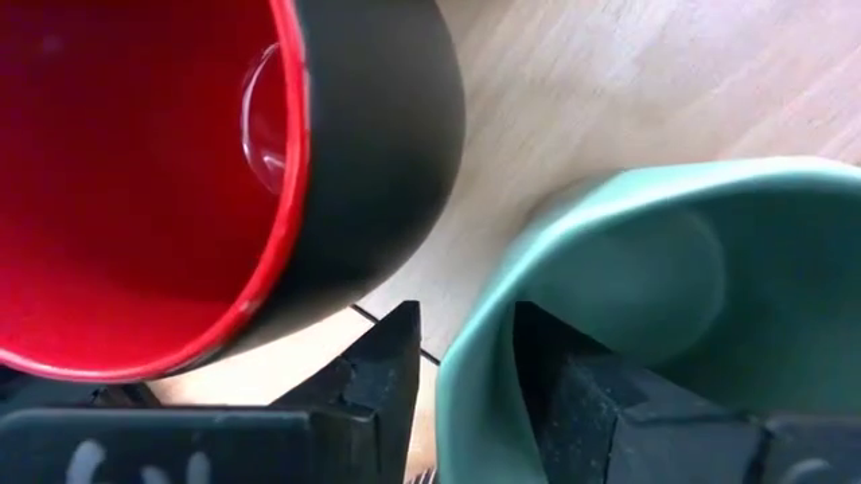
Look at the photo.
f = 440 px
1. For someone standing across from the camera and looking straight back at it, is the teal-green mug located at (632, 269) to the right or left of the dark red mug located at (135, 175)?
left
2. If the two objects switched spots, which would shift left in the camera's view, the teal-green mug located at (632, 269) or the dark red mug located at (135, 175)?
the teal-green mug
3. Using the usual image convention with the origin at the top-left corner, which has a greater row index: the dark red mug located at (135, 175) or the teal-green mug located at (632, 269)?
the teal-green mug
